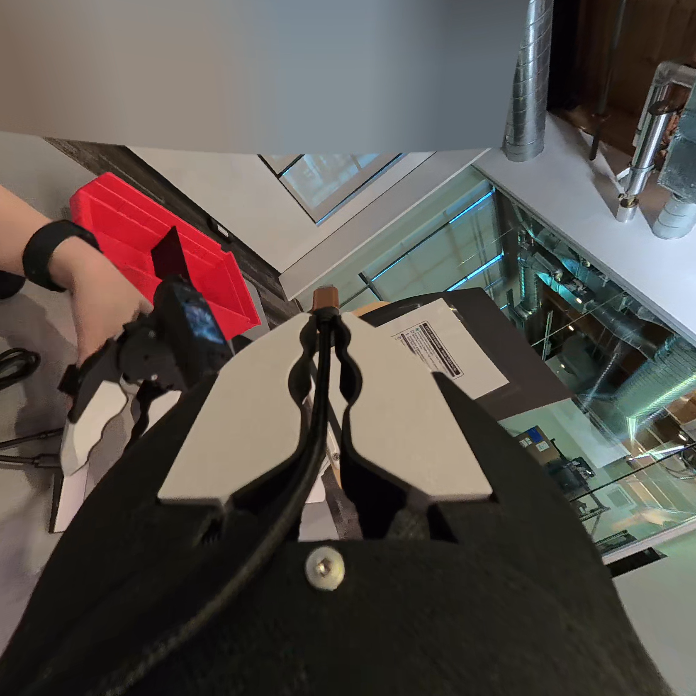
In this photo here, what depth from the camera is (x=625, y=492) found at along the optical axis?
16.846ft

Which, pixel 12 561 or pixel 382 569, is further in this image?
pixel 12 561

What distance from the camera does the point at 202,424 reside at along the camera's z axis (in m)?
0.078

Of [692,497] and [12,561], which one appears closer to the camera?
[12,561]

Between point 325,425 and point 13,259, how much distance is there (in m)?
0.364

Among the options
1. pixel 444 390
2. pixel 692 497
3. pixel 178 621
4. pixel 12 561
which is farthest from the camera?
pixel 692 497

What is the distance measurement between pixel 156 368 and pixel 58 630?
0.905ft

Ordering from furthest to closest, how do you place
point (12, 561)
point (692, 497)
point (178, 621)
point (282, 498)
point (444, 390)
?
1. point (692, 497)
2. point (12, 561)
3. point (444, 390)
4. point (282, 498)
5. point (178, 621)

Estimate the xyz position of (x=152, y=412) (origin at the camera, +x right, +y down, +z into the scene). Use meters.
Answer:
(-0.185, 0.059, 0.306)

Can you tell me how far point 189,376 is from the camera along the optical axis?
237mm

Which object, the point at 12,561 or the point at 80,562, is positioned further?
the point at 12,561

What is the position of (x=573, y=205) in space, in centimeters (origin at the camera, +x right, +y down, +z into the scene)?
(186.3, -119.5, 284.9)

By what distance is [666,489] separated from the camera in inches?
182.22

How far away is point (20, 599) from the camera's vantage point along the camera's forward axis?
9.98 inches

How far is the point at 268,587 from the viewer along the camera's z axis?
49 mm

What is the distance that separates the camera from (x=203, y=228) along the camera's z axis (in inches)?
112.31

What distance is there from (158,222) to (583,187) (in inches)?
134.44

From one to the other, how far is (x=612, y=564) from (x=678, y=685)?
0.962 meters

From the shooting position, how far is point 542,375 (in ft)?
2.080

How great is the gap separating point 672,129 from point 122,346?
130.45 inches

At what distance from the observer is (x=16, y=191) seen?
1.478 ft

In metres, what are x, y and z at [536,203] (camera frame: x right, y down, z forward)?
(1.650, -1.278, 2.994)

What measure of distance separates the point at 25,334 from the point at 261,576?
0.472m
